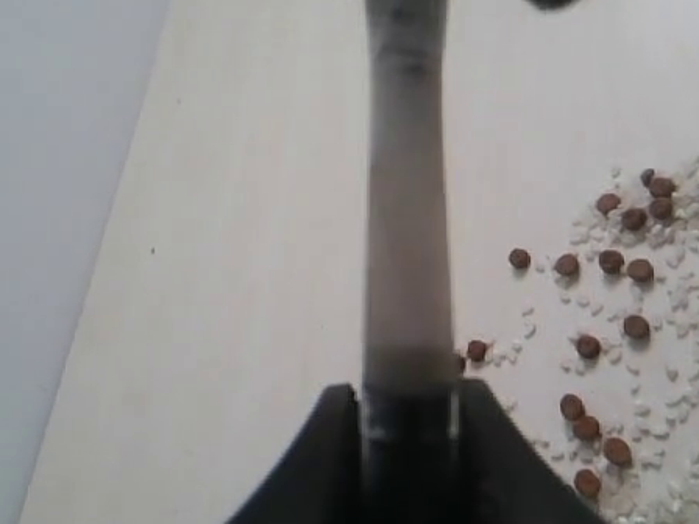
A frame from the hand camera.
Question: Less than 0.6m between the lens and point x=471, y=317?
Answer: Yes

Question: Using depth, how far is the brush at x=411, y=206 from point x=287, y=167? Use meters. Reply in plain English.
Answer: They're about 0.299m apart.

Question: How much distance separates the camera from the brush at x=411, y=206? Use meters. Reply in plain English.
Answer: Roughly 0.098m.

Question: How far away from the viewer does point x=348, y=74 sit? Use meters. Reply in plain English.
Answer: Close to 0.390m.

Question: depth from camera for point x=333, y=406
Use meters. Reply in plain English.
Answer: 0.108m.

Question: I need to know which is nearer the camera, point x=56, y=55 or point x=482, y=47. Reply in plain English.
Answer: That would be point x=482, y=47.

